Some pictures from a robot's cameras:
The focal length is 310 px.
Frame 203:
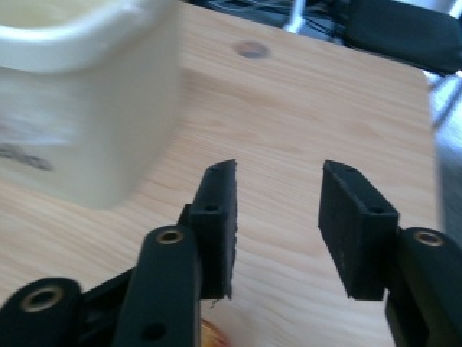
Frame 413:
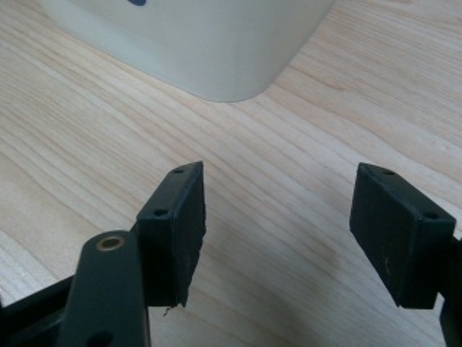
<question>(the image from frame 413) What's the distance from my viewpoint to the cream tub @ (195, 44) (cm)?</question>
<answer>12 cm</answer>
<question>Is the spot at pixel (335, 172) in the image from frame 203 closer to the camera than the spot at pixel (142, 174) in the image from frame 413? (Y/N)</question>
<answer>Y</answer>
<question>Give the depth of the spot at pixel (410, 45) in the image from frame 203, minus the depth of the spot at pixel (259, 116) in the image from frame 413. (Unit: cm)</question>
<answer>71 cm</answer>
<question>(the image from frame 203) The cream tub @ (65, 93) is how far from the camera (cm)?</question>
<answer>16 cm</answer>
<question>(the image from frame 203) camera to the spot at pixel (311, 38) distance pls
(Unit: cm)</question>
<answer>47 cm</answer>
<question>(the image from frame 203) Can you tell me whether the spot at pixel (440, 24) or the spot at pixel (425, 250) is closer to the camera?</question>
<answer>the spot at pixel (425, 250)</answer>
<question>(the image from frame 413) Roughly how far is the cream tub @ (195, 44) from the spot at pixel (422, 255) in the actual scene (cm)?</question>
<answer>10 cm</answer>
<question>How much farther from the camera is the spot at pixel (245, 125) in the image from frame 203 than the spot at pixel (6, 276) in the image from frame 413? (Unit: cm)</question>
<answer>22 cm</answer>
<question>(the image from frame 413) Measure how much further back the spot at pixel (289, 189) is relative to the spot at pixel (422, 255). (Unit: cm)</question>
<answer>6 cm</answer>
